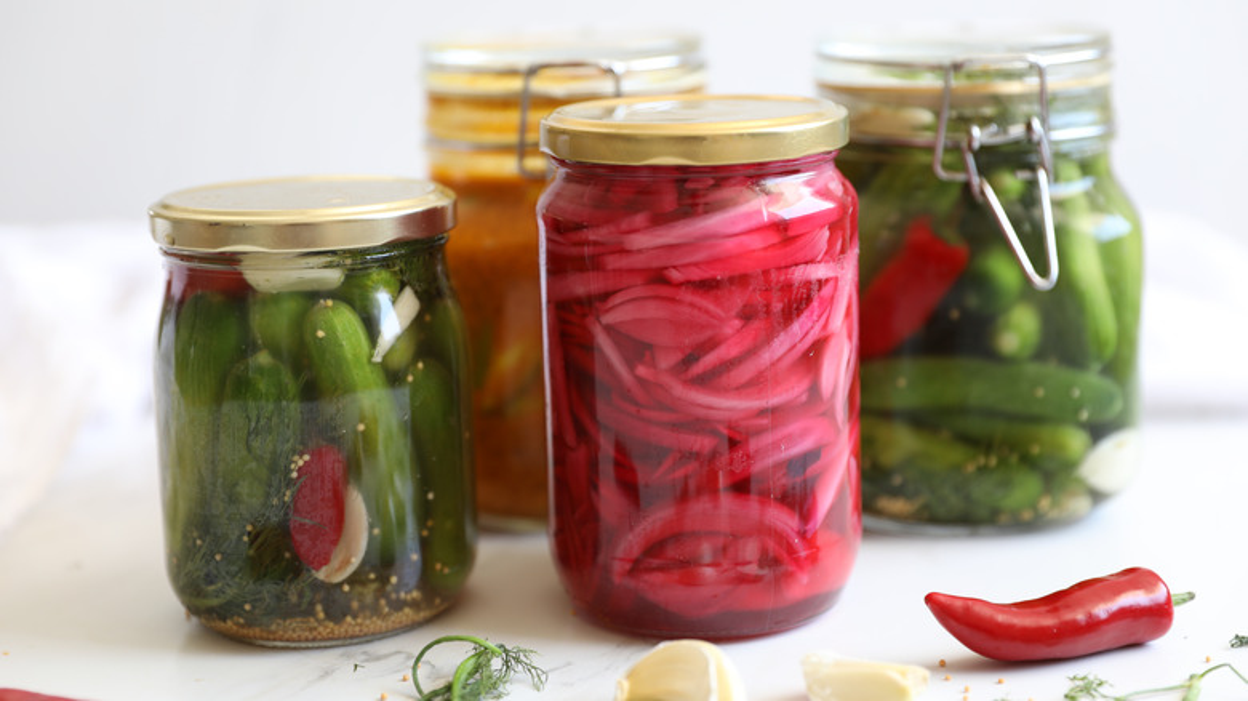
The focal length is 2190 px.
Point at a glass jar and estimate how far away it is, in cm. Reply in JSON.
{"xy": [701, 360], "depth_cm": 57.6}
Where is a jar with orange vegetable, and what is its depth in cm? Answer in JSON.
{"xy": [506, 221], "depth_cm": 67.8}
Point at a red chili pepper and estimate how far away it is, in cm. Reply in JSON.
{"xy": [1063, 618], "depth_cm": 58.2}
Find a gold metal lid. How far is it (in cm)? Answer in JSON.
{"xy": [695, 130], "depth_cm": 56.4}
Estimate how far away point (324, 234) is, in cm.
57.9
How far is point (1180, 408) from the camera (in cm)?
81.8
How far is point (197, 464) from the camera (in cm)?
59.5
